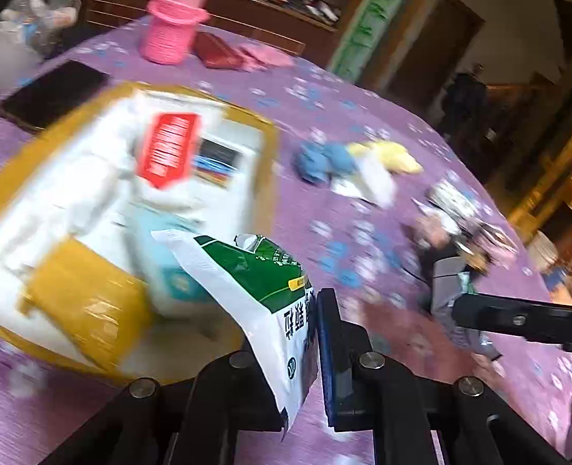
### I need the actual distance from the surface at (102, 124) to the surface at (44, 81), not the on-screen one. Tell me briefly.
15.6 centimetres

### From the camera, how far is the surface at (81, 77)? Tell me briefly.
30.3 centimetres from the camera.

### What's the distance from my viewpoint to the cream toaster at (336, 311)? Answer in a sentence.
There isn't a cream toaster in this view.

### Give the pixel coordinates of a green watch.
I can't tell, because I don't see any green watch.

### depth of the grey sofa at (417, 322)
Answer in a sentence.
This image doesn't seem to have a grey sofa in it.

